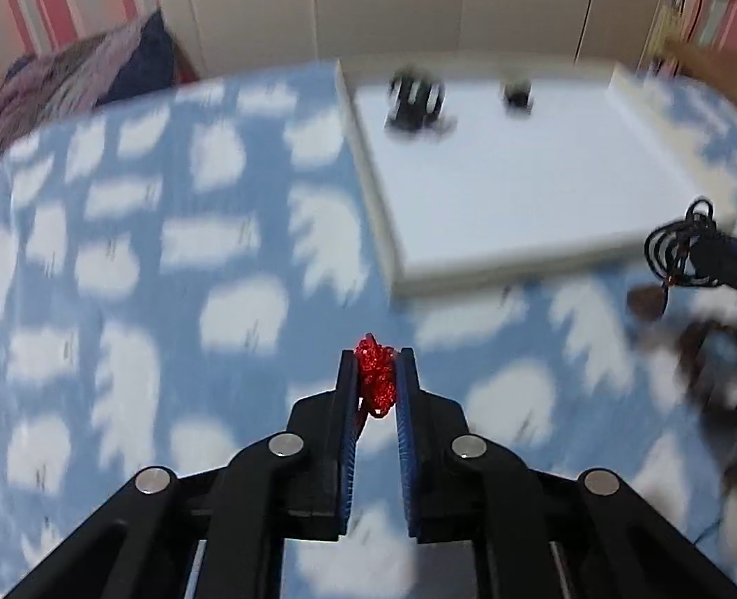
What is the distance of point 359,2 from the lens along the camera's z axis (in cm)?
91.6

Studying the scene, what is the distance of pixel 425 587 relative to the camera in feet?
0.600

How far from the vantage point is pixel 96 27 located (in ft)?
4.024

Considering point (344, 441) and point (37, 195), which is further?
point (37, 195)

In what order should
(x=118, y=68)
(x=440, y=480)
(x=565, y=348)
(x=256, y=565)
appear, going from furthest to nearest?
(x=118, y=68) > (x=565, y=348) > (x=440, y=480) > (x=256, y=565)

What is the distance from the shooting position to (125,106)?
383mm

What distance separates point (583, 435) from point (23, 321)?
0.394 metres

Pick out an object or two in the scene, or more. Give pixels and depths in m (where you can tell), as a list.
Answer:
- bed sheet (96, 301): 0.262 m
- dark pendant (648, 301)
- black cord necklace (672, 246)
- white tray (411, 273): 0.239 m

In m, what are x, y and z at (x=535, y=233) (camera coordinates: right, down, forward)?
(0.123, -0.047, 0.300)

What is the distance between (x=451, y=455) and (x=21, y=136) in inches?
45.83

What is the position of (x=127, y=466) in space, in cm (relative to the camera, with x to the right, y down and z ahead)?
(-13.8, 10.0, 20.8)

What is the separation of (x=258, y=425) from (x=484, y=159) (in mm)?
269

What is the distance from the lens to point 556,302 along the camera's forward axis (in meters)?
0.270

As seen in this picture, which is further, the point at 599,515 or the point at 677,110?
the point at 677,110

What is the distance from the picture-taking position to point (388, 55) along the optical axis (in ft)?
3.490

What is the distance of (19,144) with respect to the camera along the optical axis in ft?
1.196

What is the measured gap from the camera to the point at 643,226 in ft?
1.004

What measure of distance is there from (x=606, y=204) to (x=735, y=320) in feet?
0.504
